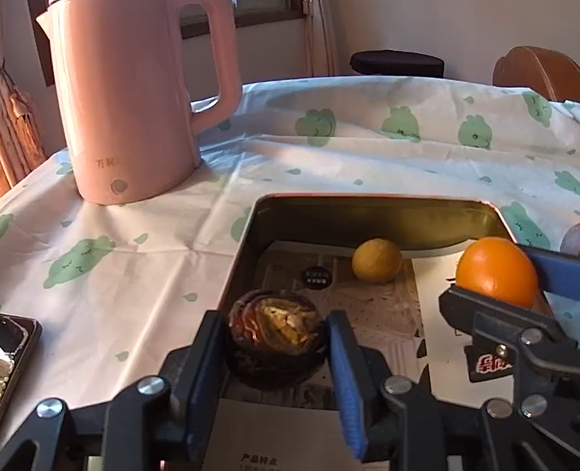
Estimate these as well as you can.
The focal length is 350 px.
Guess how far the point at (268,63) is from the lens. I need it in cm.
176 cm
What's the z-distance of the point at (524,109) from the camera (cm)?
35 cm
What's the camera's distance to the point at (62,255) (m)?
0.24 m
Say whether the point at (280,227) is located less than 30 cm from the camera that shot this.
yes
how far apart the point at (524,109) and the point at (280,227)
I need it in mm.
368 mm
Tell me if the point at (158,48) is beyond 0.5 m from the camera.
no
